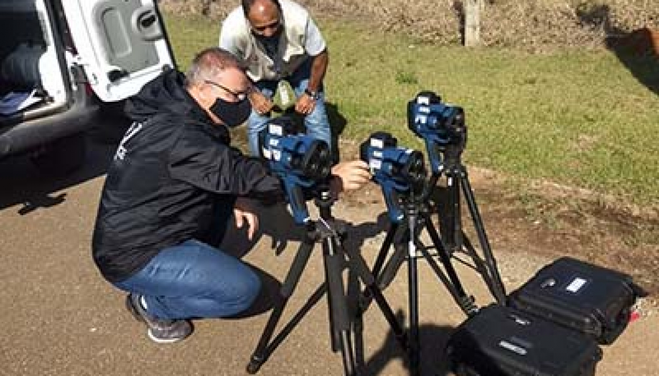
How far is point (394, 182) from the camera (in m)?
3.104
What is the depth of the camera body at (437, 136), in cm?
361.9
